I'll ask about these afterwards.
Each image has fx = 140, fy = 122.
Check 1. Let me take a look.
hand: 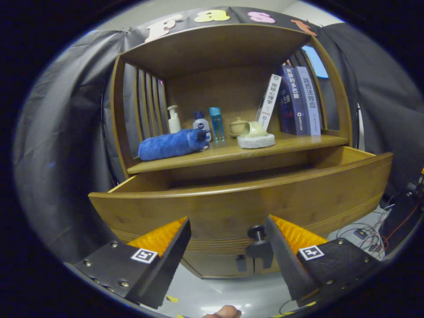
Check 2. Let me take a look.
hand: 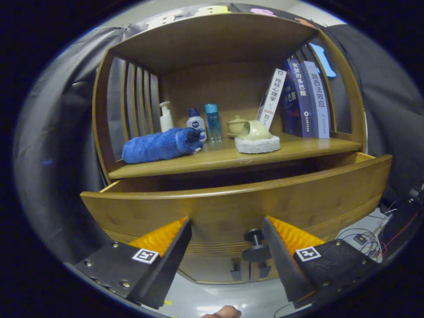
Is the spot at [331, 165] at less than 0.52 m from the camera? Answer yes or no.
yes
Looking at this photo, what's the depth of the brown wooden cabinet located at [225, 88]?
approx. 0.51 m
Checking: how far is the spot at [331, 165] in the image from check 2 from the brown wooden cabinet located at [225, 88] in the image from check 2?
approx. 0.48 m
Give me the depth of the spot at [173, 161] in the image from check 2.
approx. 0.27 m
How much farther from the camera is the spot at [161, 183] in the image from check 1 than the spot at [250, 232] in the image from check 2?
0.26 m
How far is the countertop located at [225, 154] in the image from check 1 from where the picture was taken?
approx. 0.27 m
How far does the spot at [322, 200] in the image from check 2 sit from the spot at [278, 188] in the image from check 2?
approx. 0.07 m
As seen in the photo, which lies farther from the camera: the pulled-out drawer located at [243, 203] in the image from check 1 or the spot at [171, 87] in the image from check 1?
the spot at [171, 87] in the image from check 1
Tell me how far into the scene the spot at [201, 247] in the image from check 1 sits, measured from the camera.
approx. 0.16 m
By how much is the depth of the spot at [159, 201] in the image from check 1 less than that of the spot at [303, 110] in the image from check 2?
0.14 m
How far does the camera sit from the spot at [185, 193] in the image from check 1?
approx. 0.15 m
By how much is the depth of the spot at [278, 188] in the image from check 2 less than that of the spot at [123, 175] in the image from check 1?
0.54 m
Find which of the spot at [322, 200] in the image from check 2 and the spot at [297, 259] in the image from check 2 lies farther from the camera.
the spot at [322, 200] in the image from check 2
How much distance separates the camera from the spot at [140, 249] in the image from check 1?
approx. 0.07 m
